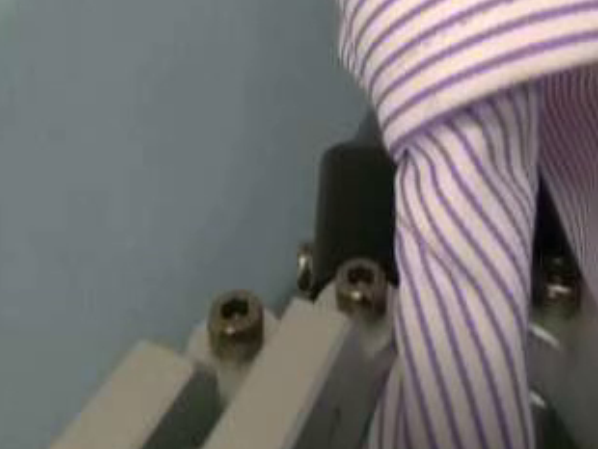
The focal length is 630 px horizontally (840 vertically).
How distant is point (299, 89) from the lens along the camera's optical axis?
590mm

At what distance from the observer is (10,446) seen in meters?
0.557

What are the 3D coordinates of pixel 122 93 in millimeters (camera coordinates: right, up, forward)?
(-136, 77, 494)

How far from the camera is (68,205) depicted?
0.504 m

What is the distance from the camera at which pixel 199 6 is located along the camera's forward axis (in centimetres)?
50.3

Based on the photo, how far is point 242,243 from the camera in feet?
2.006

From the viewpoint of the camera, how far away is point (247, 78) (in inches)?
21.75

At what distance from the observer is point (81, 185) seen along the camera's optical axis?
504mm

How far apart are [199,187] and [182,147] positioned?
36 millimetres

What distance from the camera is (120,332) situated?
569 mm

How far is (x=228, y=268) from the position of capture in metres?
0.611

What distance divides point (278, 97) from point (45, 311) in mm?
236

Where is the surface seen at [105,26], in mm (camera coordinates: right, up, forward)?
(-143, 111, 468)

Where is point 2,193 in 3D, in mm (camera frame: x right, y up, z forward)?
(-215, 18, 475)
